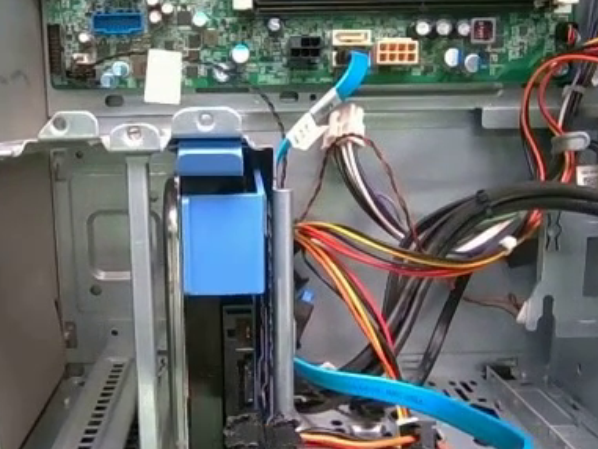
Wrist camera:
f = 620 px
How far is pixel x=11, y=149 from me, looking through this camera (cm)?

Pixel x=11, y=149 is at a depth of 15.0 centimeters.

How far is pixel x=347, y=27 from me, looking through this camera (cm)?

Pixel x=347, y=27 is at a depth of 29.2 centimeters.

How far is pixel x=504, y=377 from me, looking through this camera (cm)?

Pixel x=504, y=377 is at a depth of 34.2 centimeters.

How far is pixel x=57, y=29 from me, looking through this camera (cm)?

Pixel x=57, y=29 is at a depth of 27.2 centimeters.

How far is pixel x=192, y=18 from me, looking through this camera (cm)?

Pixel x=192, y=18 is at a depth of 28.2 centimeters.

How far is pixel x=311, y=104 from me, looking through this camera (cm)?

Pixel x=311, y=104 is at a depth of 30.6 centimeters.

